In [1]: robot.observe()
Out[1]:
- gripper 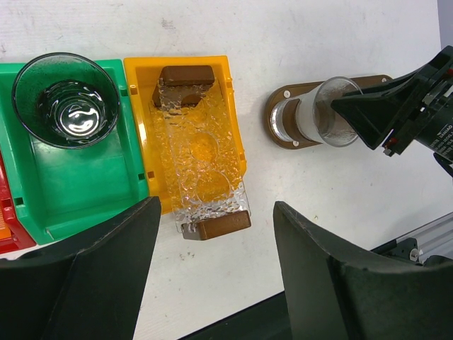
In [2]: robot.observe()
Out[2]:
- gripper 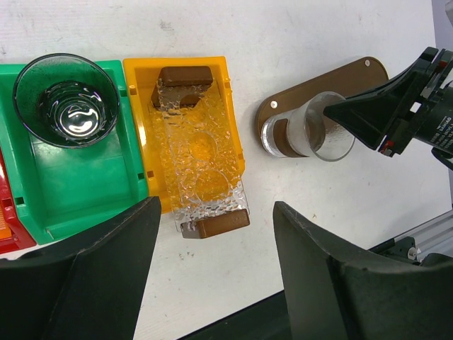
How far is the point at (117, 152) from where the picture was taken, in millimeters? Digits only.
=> 361
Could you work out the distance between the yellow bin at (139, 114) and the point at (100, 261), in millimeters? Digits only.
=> 236
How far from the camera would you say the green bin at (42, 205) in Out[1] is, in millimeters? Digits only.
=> 310
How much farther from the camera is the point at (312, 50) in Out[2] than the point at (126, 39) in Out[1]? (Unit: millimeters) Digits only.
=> 126
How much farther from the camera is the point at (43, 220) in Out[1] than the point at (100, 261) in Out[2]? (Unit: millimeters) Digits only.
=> 216
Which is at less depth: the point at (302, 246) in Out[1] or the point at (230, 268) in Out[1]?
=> point at (302, 246) in Out[1]
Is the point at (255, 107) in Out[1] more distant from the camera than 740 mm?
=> No
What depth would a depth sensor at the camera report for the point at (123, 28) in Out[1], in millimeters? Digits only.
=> 356
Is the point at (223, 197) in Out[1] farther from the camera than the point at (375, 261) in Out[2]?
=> Yes
